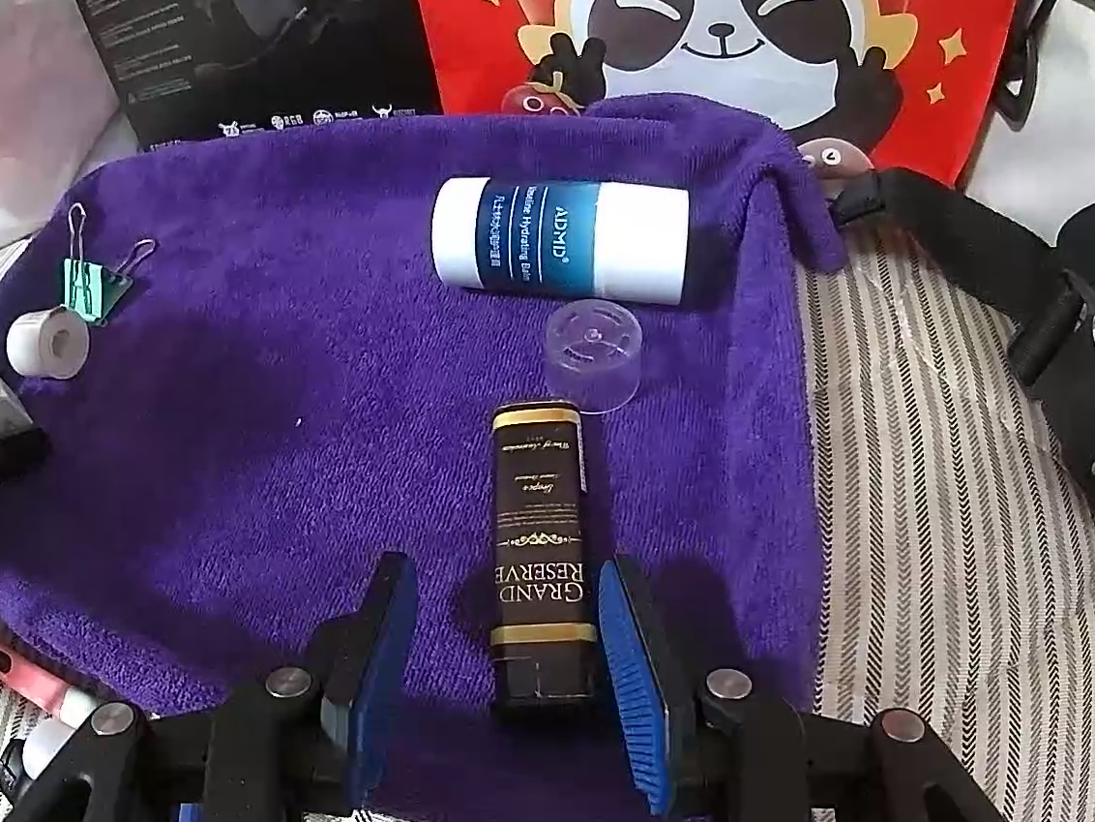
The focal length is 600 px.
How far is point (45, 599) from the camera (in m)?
0.109
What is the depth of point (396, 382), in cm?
17.5
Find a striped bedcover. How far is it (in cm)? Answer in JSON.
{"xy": [932, 516], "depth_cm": 13.4}
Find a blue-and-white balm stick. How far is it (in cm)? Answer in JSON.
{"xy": [560, 240], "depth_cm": 16.1}
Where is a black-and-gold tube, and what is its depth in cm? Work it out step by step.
Position in the image: (541, 564)
Edge pixels: (493, 560), (584, 555)
Span in the image = √((584 - 493)² + (560 - 555)²) = 91 px
Physical span ≈ 2.0 cm
Distance = focal length · physical span / span in the image = 600 · 2.0 / 91 = 13.2 cm
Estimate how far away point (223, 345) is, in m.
0.195
